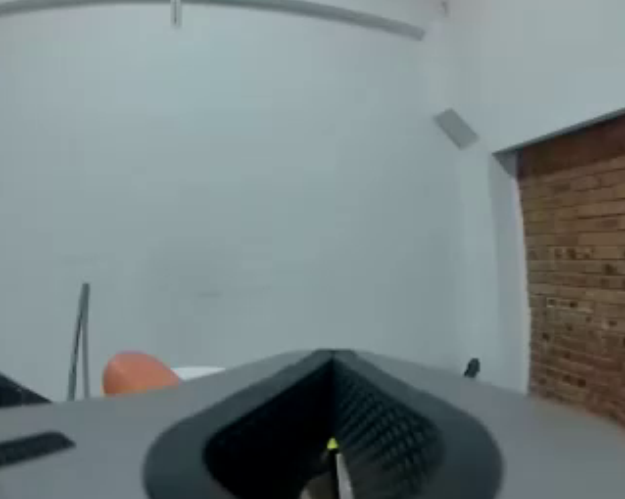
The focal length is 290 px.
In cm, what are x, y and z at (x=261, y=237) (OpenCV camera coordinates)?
(-18.7, -4.1, 108.6)

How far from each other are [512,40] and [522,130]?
0.423 m

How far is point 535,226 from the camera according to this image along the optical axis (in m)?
1.174

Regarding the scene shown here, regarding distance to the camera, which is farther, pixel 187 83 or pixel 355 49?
pixel 355 49

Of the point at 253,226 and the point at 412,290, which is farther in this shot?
the point at 412,290

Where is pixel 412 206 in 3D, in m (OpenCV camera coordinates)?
(0.445, -0.185, 1.257)

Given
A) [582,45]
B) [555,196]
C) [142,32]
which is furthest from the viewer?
[555,196]

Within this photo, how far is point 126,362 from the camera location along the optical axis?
0.188 m

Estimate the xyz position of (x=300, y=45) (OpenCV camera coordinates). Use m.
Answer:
(-0.065, -0.874, 1.092)

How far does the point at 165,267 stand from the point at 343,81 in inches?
40.99

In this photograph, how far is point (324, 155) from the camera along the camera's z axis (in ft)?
3.741

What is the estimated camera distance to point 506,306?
4.083 ft

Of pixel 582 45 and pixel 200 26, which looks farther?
pixel 200 26

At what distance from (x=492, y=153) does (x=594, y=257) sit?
64.7cm

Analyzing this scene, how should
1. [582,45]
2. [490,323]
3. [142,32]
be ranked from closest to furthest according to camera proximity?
[582,45] → [142,32] → [490,323]

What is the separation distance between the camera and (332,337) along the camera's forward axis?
117.2 centimetres

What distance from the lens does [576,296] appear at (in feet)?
3.299

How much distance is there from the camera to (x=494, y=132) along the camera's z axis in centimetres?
114.4

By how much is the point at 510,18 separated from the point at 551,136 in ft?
1.905

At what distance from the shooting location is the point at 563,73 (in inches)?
30.29

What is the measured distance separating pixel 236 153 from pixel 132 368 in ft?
3.222

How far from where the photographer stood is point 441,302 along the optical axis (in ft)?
4.306

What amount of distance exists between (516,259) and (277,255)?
1118 millimetres
